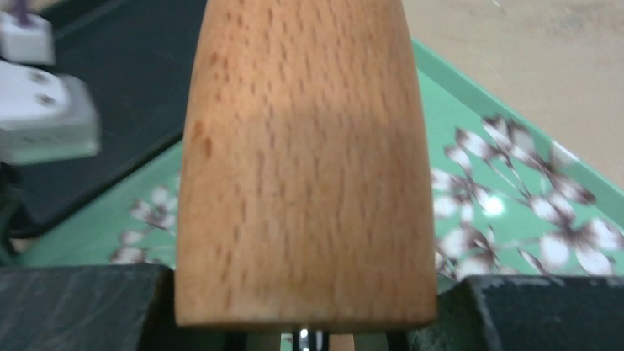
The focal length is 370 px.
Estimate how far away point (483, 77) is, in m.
0.31
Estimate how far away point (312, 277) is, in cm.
6.1
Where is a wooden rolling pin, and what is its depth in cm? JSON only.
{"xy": [304, 232], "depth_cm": 6.3}
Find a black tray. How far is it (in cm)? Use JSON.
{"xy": [126, 23], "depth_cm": 38.8}
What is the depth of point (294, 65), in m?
0.07
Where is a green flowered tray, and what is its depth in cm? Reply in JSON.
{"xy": [532, 216], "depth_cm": 24.6}
